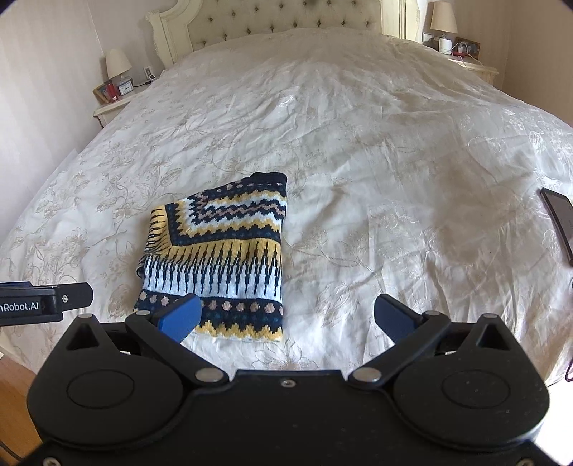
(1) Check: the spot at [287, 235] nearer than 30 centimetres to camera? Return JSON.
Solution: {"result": false}
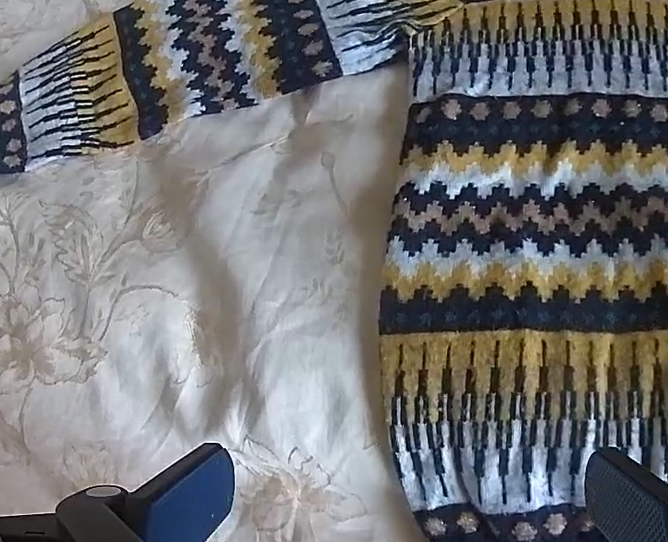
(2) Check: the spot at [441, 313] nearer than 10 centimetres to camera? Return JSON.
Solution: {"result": false}
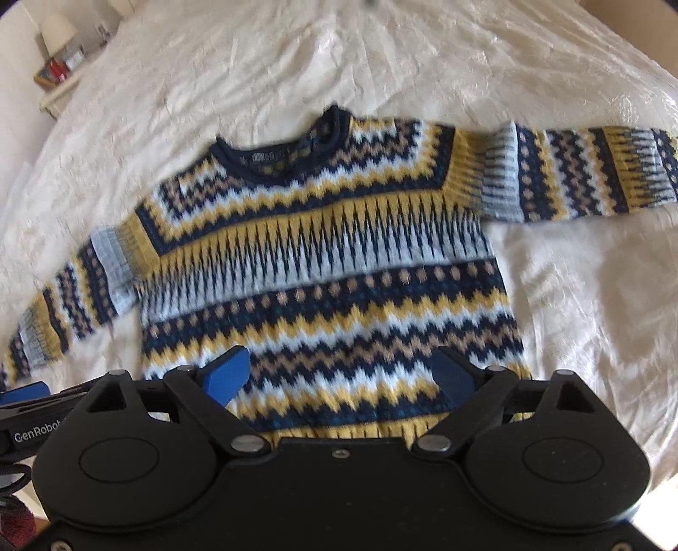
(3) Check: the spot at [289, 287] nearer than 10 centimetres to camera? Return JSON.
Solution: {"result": false}
